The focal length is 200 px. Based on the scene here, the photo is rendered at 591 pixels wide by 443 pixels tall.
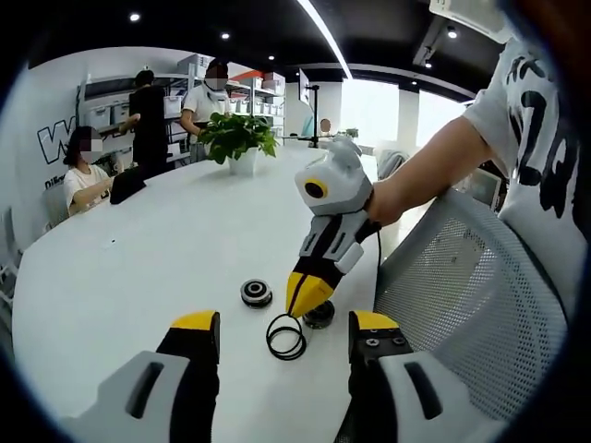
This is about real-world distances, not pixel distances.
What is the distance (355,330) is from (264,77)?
5.426 meters

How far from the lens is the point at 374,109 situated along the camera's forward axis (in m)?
4.370

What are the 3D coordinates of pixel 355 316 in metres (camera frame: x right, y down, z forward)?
(0.037, 0.054, 0.103)

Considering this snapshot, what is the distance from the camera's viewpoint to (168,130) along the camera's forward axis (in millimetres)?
2235

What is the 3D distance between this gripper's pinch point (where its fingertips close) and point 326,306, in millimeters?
131

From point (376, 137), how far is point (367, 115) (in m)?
0.656

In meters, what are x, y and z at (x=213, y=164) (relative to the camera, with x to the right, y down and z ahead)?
(-0.498, -0.379, 1.124)

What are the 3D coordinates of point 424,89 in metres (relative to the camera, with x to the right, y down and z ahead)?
(3.638, -3.724, 3.490)

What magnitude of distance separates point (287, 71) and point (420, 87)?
3.794m

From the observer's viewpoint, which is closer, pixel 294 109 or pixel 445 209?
pixel 445 209

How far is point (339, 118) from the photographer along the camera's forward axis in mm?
4836

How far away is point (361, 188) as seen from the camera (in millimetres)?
196

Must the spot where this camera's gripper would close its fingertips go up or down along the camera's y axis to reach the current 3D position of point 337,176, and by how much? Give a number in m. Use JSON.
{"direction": "up", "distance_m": 0.107}

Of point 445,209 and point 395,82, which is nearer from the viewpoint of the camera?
point 445,209

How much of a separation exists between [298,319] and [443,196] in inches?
11.02

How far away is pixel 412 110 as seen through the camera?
3939 mm

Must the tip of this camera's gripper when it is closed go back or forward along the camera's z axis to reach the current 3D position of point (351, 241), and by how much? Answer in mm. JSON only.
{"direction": "forward", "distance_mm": 71}

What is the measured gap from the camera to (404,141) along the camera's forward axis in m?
4.374

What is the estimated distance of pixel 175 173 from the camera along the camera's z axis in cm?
98.4

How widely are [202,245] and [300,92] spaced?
1.942 metres

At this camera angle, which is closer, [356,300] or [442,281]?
[442,281]

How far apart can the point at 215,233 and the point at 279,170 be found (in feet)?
2.030

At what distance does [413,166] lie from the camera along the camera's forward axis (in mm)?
228

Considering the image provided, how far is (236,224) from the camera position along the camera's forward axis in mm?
453

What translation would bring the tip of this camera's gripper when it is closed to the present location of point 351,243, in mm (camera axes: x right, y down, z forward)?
(54, -40, 71)

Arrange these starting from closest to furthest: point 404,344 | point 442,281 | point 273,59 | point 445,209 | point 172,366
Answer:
point 172,366 → point 404,344 → point 442,281 → point 445,209 → point 273,59

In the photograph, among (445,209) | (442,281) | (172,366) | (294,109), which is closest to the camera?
(172,366)
